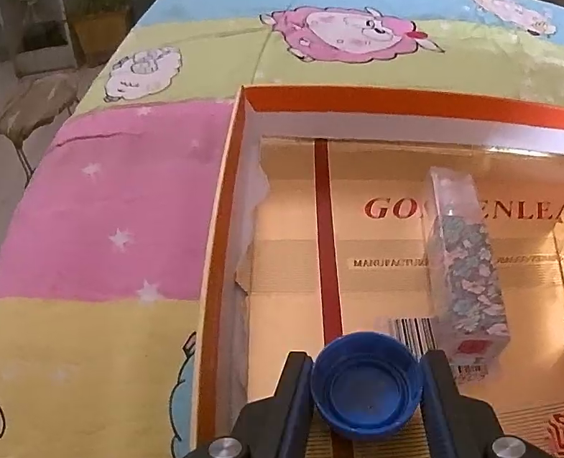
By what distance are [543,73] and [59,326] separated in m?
0.341

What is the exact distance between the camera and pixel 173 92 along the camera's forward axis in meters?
0.251

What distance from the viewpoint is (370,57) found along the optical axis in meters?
0.279

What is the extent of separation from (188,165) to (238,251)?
0.202ft

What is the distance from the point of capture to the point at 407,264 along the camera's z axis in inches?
6.40

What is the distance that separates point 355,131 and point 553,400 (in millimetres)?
146

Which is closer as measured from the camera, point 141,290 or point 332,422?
point 332,422

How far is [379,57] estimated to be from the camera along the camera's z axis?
0.912 feet

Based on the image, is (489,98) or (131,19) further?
(131,19)

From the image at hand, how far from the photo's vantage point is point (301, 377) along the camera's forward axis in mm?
107

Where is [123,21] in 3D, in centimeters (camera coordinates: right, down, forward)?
(-62.9, -77.2, 147.0)

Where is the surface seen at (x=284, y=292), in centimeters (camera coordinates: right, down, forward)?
(0.1, 2.2, 15.7)

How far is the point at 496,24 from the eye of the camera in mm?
333

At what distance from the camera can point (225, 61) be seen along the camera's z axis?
0.903 feet

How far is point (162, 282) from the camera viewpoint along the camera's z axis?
163 millimetres

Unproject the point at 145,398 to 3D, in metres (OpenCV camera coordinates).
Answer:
(-0.047, 0.054, 0.133)

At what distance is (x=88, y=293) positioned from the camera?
15.9 cm

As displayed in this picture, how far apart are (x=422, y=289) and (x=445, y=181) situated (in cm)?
4.5

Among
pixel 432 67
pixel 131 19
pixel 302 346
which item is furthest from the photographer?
pixel 131 19

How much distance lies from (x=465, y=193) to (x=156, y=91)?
0.617 feet

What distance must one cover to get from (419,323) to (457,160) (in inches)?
3.74

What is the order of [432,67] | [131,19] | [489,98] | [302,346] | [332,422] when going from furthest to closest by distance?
[131,19], [432,67], [489,98], [302,346], [332,422]
